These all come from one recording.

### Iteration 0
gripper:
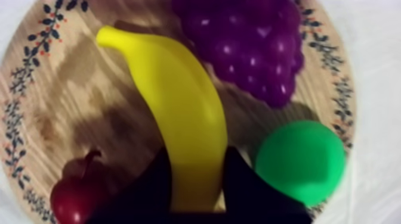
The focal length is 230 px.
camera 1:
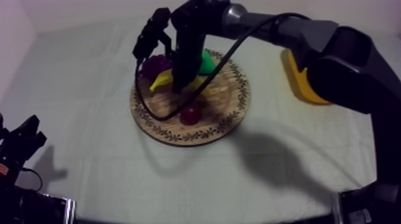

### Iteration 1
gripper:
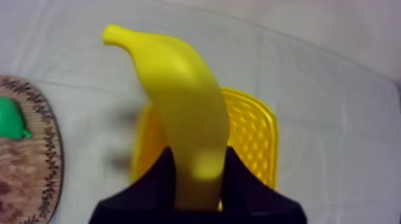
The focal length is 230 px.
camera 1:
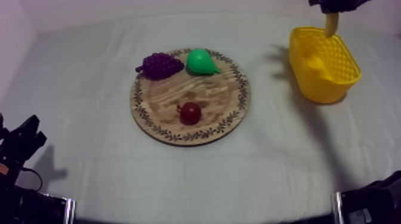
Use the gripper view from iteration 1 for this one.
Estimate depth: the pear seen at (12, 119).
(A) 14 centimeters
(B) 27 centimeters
B
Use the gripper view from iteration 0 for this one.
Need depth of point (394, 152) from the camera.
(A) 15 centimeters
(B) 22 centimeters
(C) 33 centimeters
B
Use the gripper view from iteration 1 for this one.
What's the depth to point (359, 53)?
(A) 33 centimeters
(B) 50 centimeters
B
